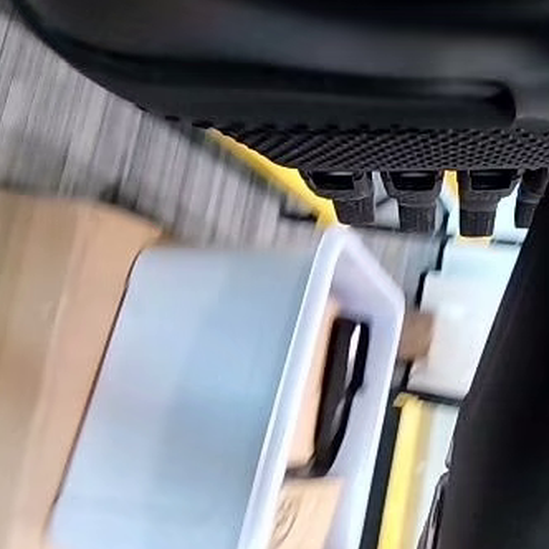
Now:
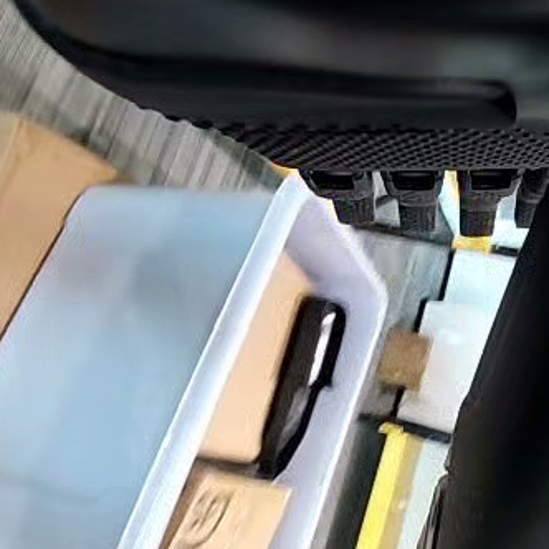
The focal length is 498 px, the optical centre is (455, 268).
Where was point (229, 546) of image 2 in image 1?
[302, 536]
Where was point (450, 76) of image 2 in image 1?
on the gripper
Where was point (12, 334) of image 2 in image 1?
[101, 386]
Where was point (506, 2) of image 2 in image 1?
on the gripper
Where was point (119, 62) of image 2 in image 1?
on the gripper
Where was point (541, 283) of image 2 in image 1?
on the gripper
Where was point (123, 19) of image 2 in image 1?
on the gripper
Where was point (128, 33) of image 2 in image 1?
on the gripper
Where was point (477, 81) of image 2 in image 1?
on the gripper
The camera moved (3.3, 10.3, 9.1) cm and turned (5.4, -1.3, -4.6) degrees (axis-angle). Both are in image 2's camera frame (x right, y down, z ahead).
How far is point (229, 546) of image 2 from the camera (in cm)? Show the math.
Same point in image 1: (302, 536)
Lens distortion: small
Corrected for the turn = (302, 536) rotated by (-5.4, 1.3, 4.6) degrees = (282, 584)
Shift in x = 282 − 229 = 53 px
Pixels from centre = 282 − 455 = -173 px
Depth = (focal length × move right − pixels from centre × move ahead) ÷ shift = (498 × 3.3 − (-173) × 9.1) ÷ 53 = (1643.4 − (-1574.3)) ÷ 53 = 3217.7 ÷ 53 = 60.7 cm
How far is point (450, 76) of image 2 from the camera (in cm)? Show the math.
Same point in image 1: it moves with the camera, so can't triangulate
Estimated depth ≈ 5.6 cm
